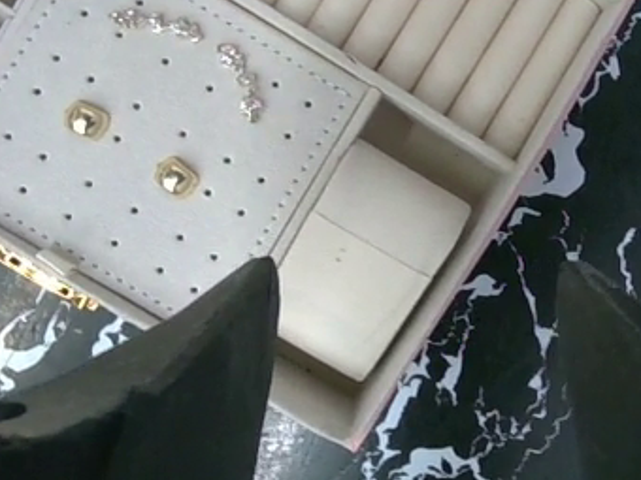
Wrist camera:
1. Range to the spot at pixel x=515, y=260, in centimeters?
around 30.8cm
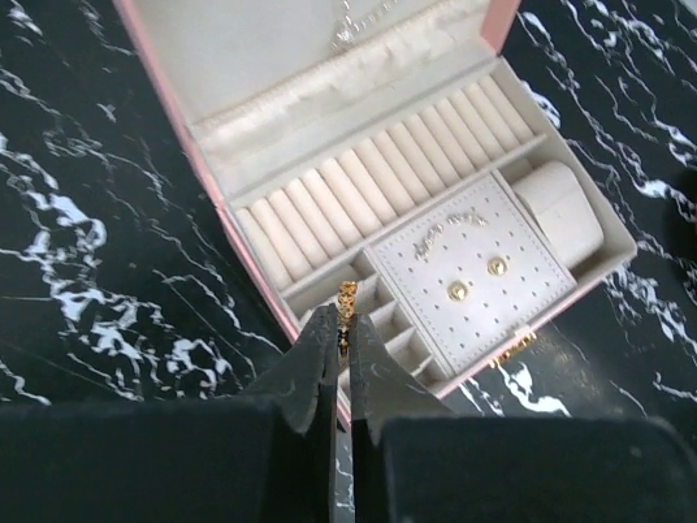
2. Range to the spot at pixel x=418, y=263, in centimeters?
around 32.5cm
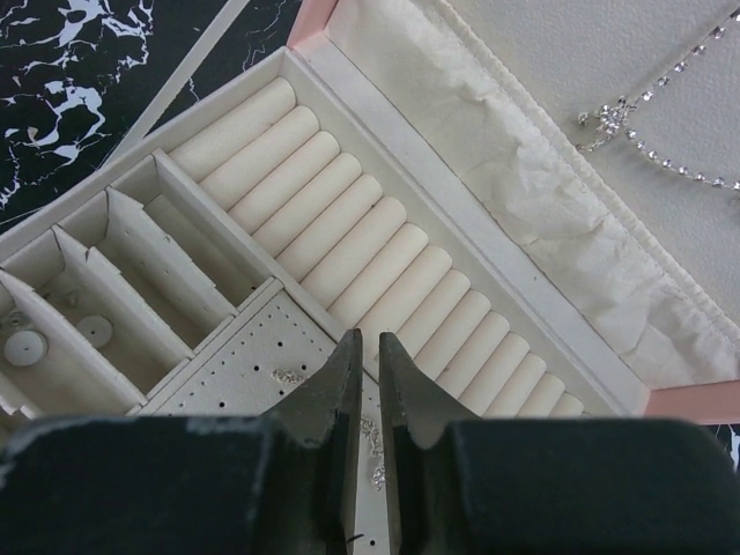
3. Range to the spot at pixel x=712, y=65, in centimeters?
around 12.3cm
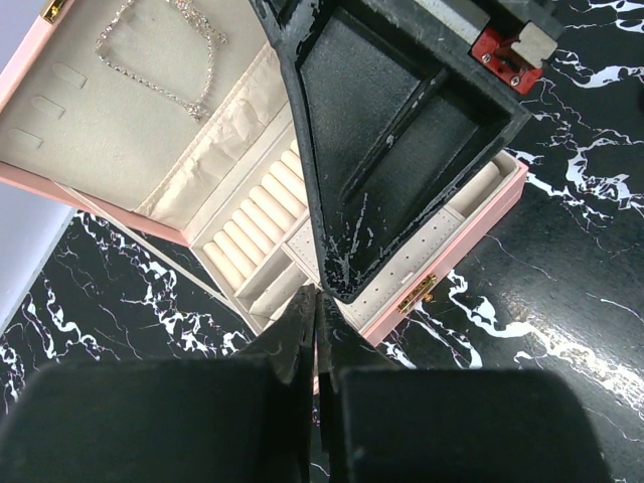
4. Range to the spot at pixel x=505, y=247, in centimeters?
around 33.1cm
